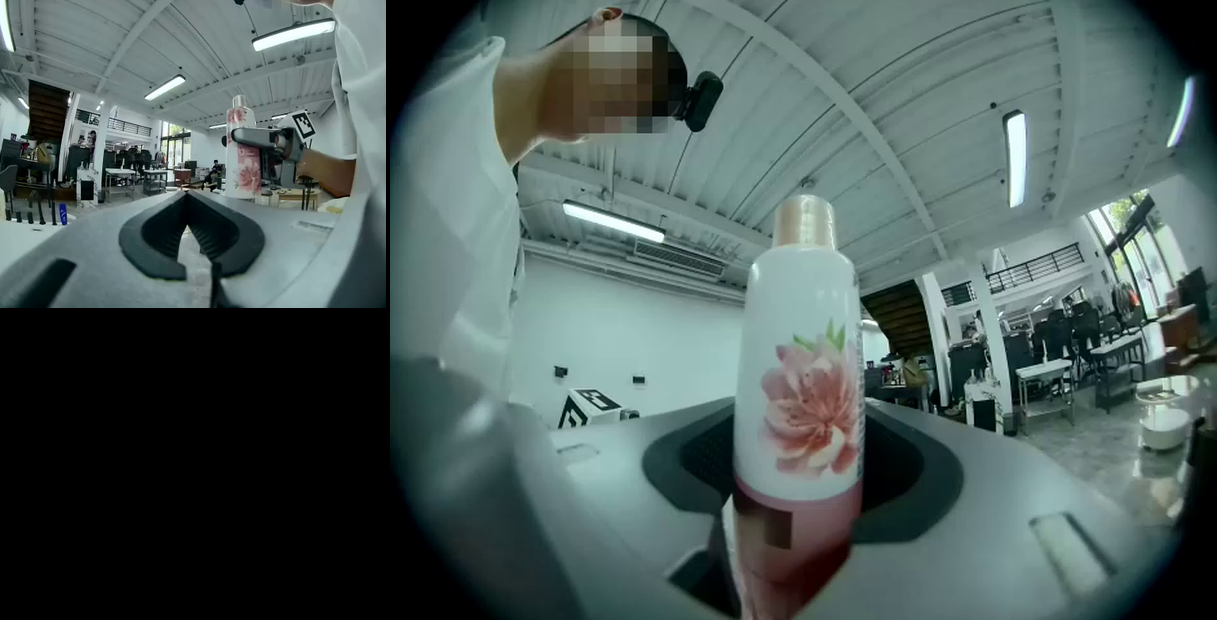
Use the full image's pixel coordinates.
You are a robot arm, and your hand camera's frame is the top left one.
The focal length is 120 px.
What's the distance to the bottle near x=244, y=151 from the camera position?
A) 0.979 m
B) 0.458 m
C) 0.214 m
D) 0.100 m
C) 0.214 m
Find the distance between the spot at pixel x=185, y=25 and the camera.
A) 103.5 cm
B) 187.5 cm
A) 103.5 cm
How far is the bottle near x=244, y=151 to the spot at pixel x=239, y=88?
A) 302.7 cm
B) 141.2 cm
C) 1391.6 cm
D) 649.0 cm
A) 302.7 cm
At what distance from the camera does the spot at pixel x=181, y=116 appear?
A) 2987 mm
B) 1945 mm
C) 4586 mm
C) 4586 mm
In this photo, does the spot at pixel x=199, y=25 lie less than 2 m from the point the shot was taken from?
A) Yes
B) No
A) Yes
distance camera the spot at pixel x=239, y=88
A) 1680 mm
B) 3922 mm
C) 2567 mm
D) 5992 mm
C) 2567 mm
